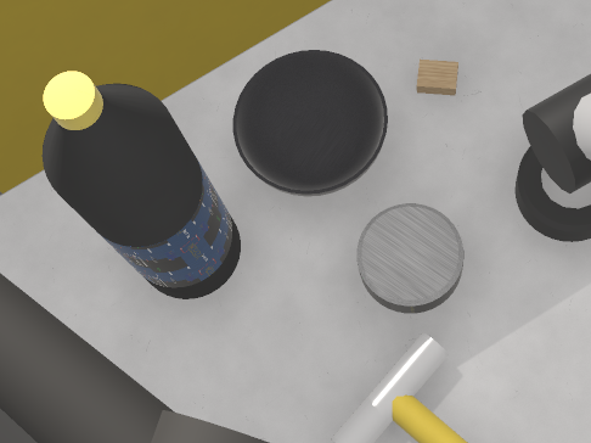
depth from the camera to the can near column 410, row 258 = 83.1 cm.
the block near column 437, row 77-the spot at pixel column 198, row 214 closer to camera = The spot at pixel column 198, row 214.
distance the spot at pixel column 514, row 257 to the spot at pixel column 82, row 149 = 39.0 cm.
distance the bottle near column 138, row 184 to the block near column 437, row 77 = 34.4 cm.
